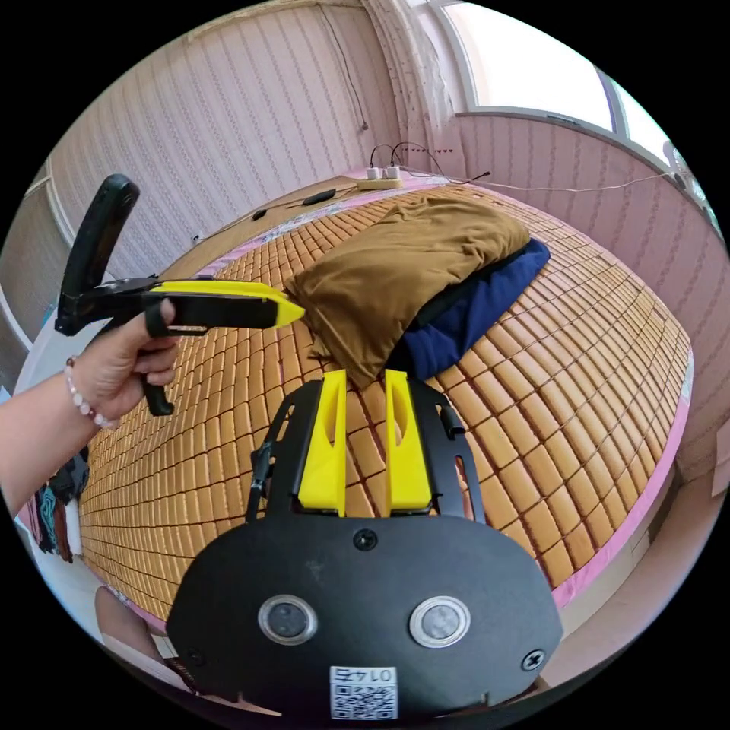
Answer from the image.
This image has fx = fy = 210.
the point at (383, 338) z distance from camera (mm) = 206
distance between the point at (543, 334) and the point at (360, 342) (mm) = 217
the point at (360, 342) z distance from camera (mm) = 222
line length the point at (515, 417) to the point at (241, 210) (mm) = 2068
